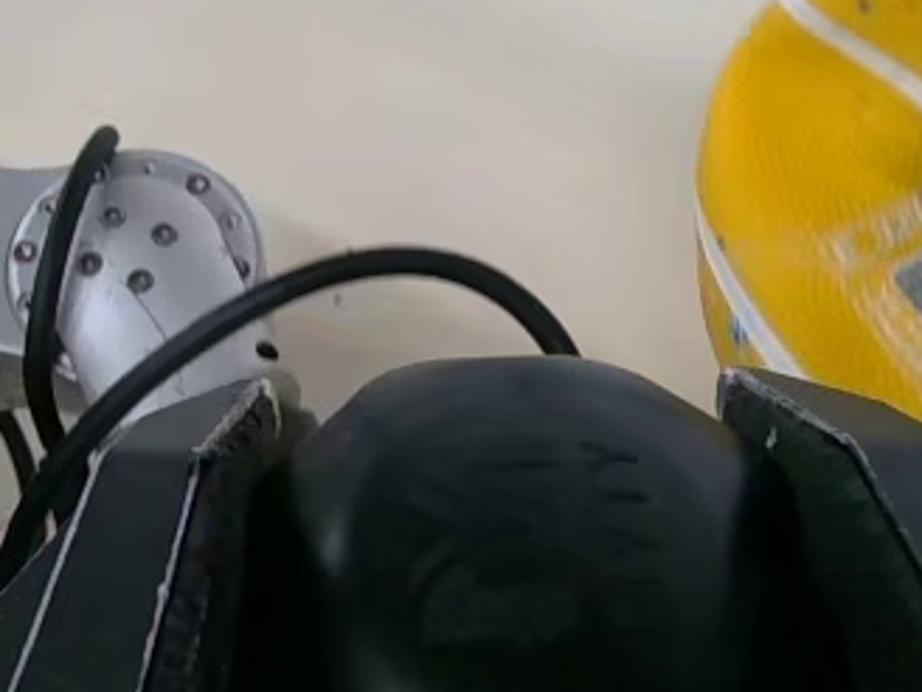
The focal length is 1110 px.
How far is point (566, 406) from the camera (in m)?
0.084
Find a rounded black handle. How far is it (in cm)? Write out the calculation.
Position in the image: (521, 634)
Endpoints: (274, 638), (809, 679)
Size in the image = √((809 - 274)² + (679 - 638)²) = 537 px
True size ≈ 3.7 cm
Distance from the camera = focal length × true size / size in the image = 1110 × 3.7 / 537 = 7.6 cm
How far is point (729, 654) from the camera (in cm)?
7.2
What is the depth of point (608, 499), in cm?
7.7
